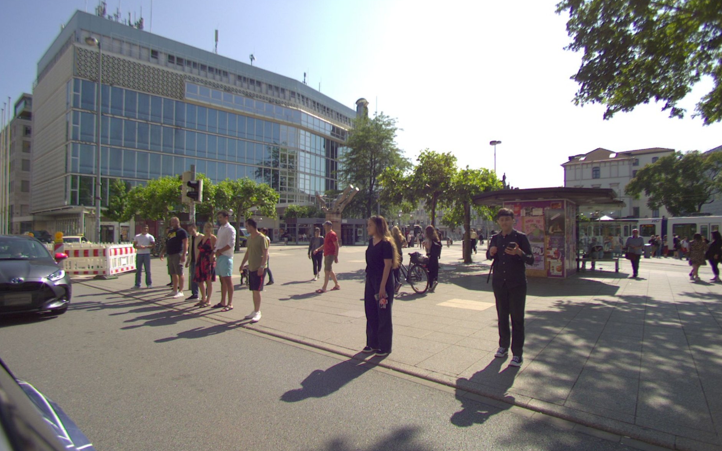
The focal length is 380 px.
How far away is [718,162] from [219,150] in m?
69.0

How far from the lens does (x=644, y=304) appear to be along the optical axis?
7.87m

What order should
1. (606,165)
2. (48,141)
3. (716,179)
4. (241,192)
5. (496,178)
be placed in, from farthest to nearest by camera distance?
(606,165)
(48,141)
(716,179)
(241,192)
(496,178)

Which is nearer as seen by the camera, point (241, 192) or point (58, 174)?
point (241, 192)

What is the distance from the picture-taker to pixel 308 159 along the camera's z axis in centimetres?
7571

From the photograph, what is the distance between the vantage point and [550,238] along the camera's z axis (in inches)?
490

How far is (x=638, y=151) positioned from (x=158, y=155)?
9128 centimetres

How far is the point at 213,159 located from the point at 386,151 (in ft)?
92.4

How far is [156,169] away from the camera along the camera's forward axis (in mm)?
56510

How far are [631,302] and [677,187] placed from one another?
54415mm

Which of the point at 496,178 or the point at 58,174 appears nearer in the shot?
the point at 496,178

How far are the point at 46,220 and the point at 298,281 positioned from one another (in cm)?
6365

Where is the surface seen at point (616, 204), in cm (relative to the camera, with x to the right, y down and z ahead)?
(992, -80, 1496)

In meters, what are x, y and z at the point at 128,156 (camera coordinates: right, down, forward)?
(-33.23, -9.61, 54.17)

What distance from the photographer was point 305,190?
249ft

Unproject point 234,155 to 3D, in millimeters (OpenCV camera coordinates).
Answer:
(-21582, -11662, 64851)

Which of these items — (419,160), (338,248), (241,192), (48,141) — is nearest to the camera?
(338,248)

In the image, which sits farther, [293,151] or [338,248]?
[293,151]

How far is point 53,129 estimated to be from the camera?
55.7 metres

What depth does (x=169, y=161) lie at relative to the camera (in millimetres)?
57885

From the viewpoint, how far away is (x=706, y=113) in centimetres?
1385

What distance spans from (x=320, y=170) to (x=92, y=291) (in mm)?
69297

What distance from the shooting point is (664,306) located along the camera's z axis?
25.5 feet
